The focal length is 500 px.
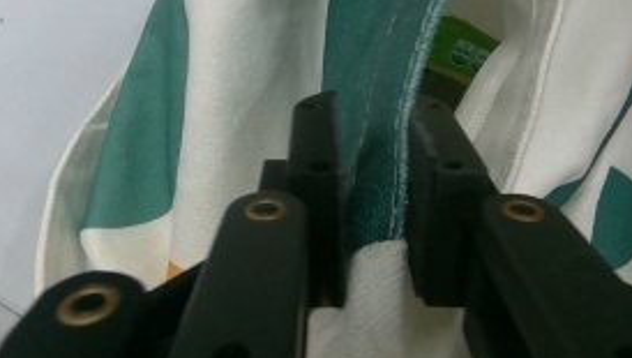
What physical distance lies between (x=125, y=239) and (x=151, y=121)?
45 millimetres

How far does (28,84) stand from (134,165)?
93 millimetres

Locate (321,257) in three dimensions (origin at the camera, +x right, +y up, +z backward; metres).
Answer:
(0.001, -0.013, -0.087)

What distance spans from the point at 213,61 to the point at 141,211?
0.06 metres

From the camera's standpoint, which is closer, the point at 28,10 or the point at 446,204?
the point at 446,204

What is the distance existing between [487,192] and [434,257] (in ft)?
0.04

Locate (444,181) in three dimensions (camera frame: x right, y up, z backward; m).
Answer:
(0.020, 0.000, -0.079)

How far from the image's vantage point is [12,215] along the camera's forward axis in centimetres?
21.8

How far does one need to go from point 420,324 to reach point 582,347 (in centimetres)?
3.7

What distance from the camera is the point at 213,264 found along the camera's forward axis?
66 millimetres

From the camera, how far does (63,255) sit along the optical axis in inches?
7.44

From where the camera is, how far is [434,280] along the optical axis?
0.08m

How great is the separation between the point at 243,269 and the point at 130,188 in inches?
5.23

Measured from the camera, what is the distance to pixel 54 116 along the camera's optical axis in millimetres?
232

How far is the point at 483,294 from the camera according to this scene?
0.07m

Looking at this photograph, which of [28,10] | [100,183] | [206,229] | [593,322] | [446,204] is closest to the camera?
[593,322]

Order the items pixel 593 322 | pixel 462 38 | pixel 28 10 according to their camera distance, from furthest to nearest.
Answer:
1. pixel 28 10
2. pixel 462 38
3. pixel 593 322

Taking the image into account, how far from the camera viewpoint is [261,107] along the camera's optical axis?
0.550 ft

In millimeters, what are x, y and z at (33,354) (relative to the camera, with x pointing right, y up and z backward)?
(-30, -18, -55)

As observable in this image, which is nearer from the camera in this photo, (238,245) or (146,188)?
(238,245)

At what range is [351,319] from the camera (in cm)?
8.7

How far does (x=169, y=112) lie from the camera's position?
0.626ft

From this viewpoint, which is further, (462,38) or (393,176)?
(462,38)
